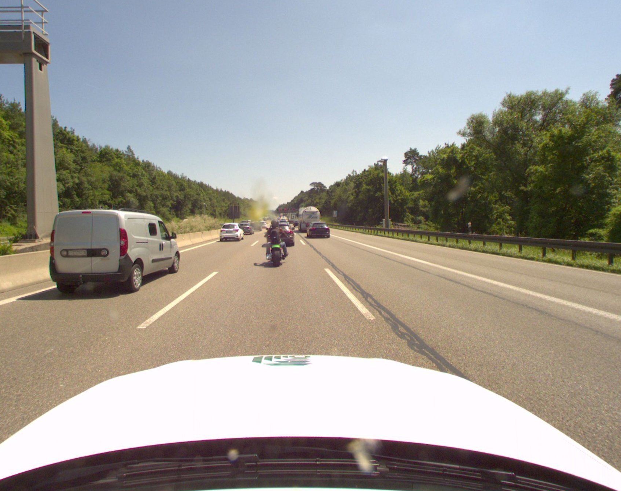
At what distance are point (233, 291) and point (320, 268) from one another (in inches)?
173

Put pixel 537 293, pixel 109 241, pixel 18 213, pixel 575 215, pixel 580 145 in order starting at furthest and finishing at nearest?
1. pixel 18 213
2. pixel 575 215
3. pixel 580 145
4. pixel 537 293
5. pixel 109 241

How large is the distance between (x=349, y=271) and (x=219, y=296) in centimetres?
458

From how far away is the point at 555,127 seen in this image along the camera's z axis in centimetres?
2848

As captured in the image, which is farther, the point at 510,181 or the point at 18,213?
the point at 18,213

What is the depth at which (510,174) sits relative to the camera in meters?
33.1

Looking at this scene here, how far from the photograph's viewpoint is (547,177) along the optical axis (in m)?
26.9

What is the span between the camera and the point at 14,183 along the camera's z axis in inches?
1512

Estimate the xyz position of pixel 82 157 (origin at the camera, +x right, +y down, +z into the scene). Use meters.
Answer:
(-40.92, -15.48, 58.99)

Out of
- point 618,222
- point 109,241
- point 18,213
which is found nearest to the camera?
point 109,241

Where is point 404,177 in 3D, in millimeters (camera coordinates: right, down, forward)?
(20201, -14958, 80765)

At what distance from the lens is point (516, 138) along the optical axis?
3247 centimetres

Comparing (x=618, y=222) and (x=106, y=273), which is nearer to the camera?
(x=106, y=273)

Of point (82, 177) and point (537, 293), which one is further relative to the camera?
point (82, 177)

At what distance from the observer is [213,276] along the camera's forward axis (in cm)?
996

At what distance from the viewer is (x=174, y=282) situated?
29.3ft

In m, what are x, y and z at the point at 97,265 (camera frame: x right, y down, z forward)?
(-4.36, 0.40, 6.90)

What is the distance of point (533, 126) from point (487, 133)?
16.2 ft

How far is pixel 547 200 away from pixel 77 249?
29.6m

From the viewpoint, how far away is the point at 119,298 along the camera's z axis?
7218 millimetres

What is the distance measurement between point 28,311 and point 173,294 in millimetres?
2612

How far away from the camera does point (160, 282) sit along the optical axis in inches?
355

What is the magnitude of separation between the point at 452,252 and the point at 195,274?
1170 centimetres
